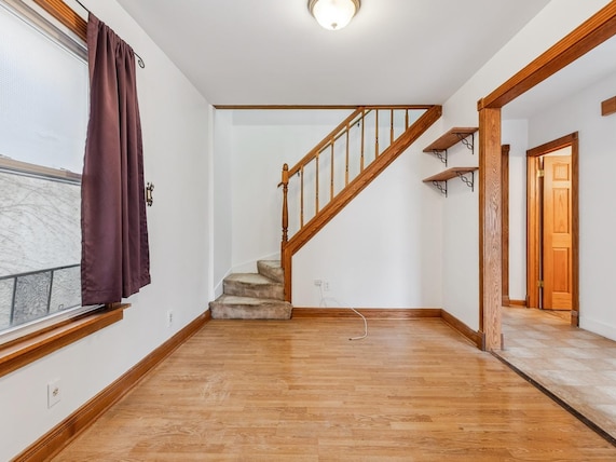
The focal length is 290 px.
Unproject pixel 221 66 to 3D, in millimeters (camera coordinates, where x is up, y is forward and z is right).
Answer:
(1415, 2473, -744)

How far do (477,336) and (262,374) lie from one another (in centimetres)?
192

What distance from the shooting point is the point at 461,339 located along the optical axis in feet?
9.25

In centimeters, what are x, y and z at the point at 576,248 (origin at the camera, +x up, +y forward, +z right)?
(-19, 316, 287)

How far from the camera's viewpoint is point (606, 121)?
2867 millimetres

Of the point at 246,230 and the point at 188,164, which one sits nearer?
the point at 188,164

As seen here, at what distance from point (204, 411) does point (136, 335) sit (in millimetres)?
727

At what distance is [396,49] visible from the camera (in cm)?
223

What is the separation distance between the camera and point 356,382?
2.05 metres

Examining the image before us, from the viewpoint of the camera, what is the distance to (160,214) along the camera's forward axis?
2.24m

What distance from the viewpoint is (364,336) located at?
9.49 feet

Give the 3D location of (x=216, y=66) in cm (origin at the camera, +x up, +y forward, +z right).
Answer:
(142, 248, -79)

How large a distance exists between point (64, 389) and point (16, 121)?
1.28m

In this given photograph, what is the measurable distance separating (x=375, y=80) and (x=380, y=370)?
254cm

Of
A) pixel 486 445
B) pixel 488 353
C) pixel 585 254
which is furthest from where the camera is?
pixel 585 254

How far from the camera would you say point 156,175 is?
2.20 m

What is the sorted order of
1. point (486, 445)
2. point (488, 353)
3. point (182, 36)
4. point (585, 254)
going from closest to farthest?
point (486, 445)
point (182, 36)
point (488, 353)
point (585, 254)

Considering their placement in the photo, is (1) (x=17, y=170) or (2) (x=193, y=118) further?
(2) (x=193, y=118)

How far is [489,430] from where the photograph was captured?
159cm

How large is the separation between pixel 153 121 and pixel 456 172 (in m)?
2.72

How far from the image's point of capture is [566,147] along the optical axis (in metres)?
3.45

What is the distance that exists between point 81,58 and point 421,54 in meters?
2.32
